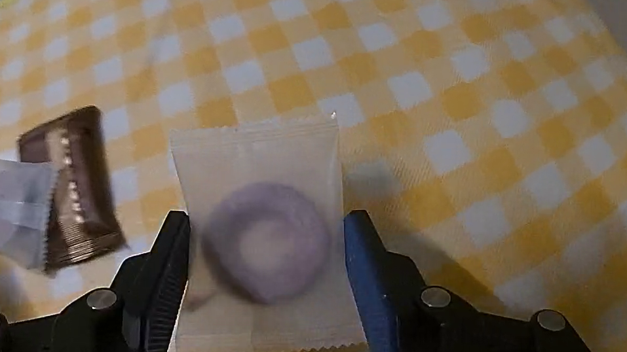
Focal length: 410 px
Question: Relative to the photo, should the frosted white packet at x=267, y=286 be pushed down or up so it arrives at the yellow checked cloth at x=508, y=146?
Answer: Up.

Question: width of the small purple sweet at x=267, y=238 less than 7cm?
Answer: Yep.

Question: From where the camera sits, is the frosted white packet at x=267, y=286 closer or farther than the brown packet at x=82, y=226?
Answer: Closer.

